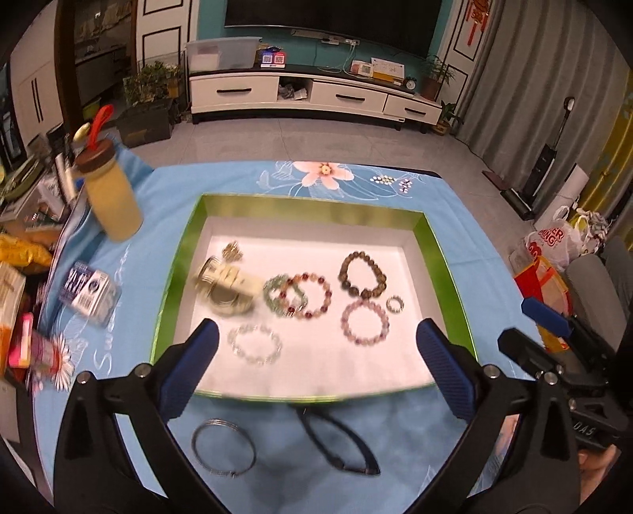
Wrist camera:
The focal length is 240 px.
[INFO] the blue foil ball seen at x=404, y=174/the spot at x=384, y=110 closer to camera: Not in view.
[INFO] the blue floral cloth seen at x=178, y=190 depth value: 0.35 meters.
